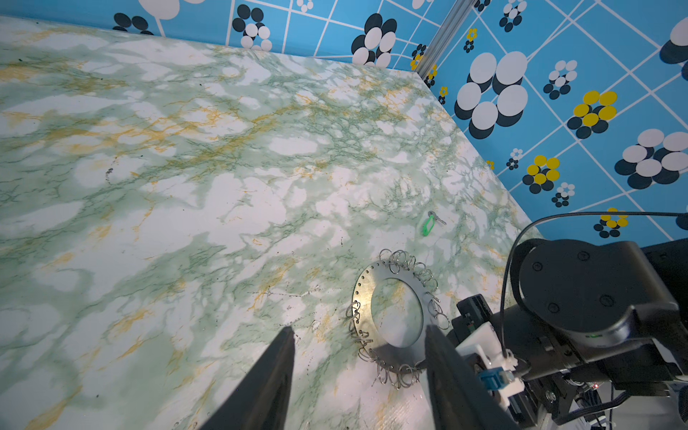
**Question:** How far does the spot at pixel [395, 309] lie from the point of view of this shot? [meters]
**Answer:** 0.344 m

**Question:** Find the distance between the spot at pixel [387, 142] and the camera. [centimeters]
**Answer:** 54.3 cm

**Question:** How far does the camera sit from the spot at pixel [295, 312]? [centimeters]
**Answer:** 28.5 cm

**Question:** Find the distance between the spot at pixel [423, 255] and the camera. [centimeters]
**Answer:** 42.1 cm

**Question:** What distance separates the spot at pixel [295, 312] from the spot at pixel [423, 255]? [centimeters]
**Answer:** 23.6 cm

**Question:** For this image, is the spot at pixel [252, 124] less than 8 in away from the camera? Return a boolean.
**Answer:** false

